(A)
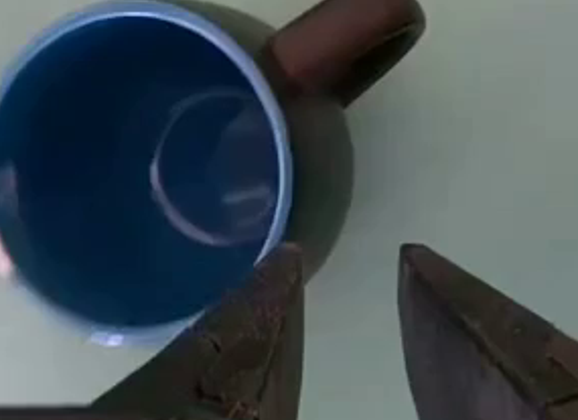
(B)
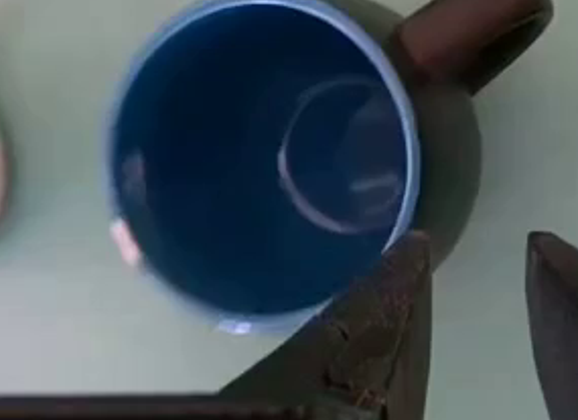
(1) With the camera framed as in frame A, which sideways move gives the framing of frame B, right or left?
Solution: left
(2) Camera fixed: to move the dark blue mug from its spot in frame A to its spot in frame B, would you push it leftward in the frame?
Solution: no
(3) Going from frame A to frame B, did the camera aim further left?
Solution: yes
